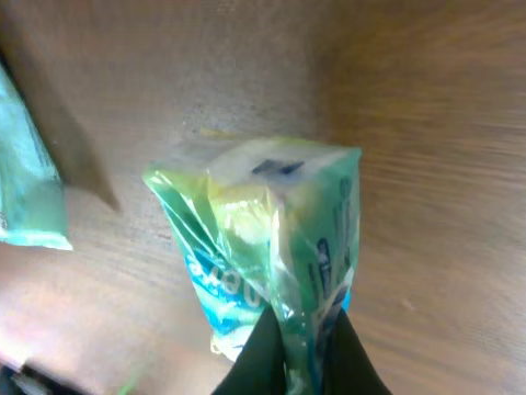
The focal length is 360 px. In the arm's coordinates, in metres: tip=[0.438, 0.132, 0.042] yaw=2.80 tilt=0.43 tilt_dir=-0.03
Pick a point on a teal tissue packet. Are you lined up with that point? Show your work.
Teal tissue packet: at (10, 199)
Where the gripper would land: (351, 234)
Error right in the picture ~ -0.165 m
Error up in the picture ~ -0.012 m (measured parallel to the ground, though from here the point appears above the landing spot)
Picture right, in the arm's axes = (cos(yaw), sin(yaw)) = (cos(2.80), sin(2.80)) = (-0.942, 0.335)
Picture up, in the arm's axes = (-sin(yaw), cos(yaw)) = (-0.335, -0.942)
Move = error right * picture right + error up * picture up = -0.165 * (-0.942, 0.335) + (-0.012) * (-0.335, -0.942) = (0.159, -0.044) m
New position = tip + move = (0.438, 0.132) + (0.159, -0.044) = (0.597, 0.088) m
Length of the move = sqrt(0.159**2 + (-0.044)**2) = 0.165 m
Lined up (within 0.02 m)? 0.165 >= 0.02, so no
